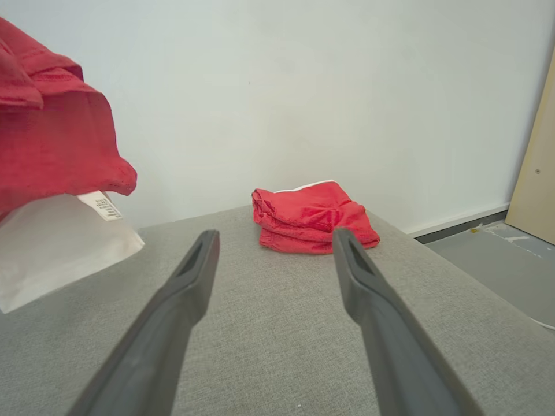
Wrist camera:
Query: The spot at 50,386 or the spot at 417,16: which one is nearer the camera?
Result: the spot at 50,386
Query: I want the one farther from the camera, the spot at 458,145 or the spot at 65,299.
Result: the spot at 458,145
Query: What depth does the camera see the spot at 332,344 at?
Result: approximately 231 mm
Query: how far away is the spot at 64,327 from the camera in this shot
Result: approximately 257 mm
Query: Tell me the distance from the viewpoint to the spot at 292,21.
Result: approximately 581 mm
